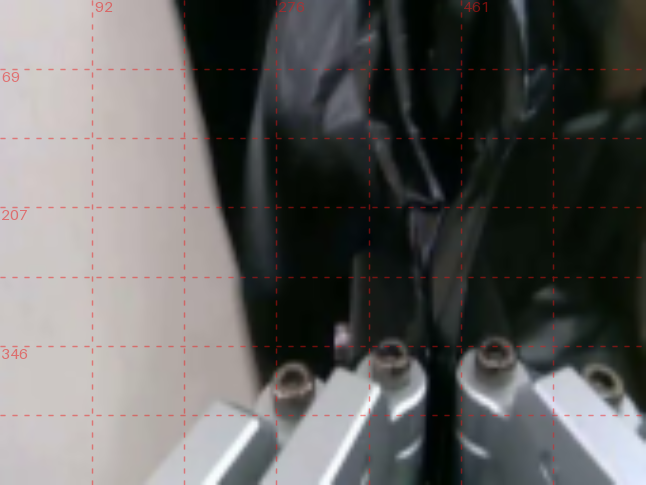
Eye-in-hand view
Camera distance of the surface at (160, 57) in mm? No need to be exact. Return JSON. {"answer_mm": 324}
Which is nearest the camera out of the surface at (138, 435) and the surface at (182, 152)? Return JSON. {"answer": "surface at (182, 152)"}
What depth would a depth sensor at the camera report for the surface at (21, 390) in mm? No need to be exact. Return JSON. {"answer_mm": 368}
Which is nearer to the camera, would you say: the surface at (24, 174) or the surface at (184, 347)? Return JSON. {"answer": "surface at (24, 174)"}
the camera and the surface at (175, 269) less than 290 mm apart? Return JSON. {"answer": false}
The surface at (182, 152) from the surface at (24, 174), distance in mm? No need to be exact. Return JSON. {"answer_mm": 97}
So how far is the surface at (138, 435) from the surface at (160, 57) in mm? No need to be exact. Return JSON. {"answer_mm": 228}
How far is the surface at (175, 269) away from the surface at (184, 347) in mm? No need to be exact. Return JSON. {"answer_mm": 52}
